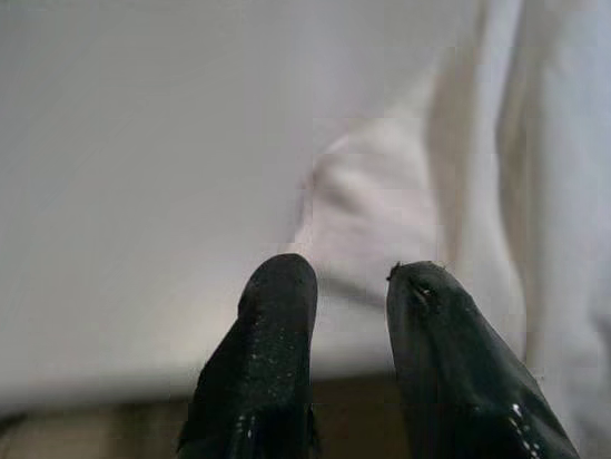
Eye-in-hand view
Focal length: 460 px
By my estimate, the spot at pixel (365, 238) is 23 cm from the camera.
By my estimate, the spot at pixel (366, 162) is 25 cm from the camera.
By my estimate, the spot at pixel (97, 383) is 18 cm from the camera.
By my estimate, the spot at pixel (444, 363) is 6 cm from the camera.
By my estimate, the spot at pixel (281, 408) is 6 cm from the camera.
By my estimate, the spot at pixel (46, 353) is 19 cm from the camera.
The camera sees the spot at pixel (9, 389) at a depth of 19 cm.
